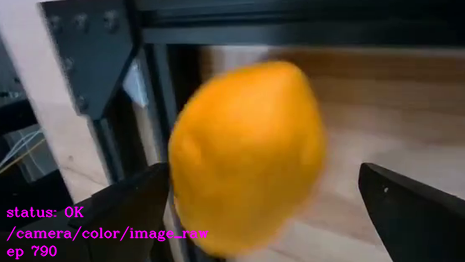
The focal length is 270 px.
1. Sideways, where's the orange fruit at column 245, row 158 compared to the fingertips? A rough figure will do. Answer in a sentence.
The left/right gap between the gripper fingers and the orange fruit at column 245, row 158 measures 1 centimetre left.
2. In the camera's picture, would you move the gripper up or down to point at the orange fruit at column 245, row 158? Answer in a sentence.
In my own camera frame, to point at the orange fruit at column 245, row 158 I have to go up.
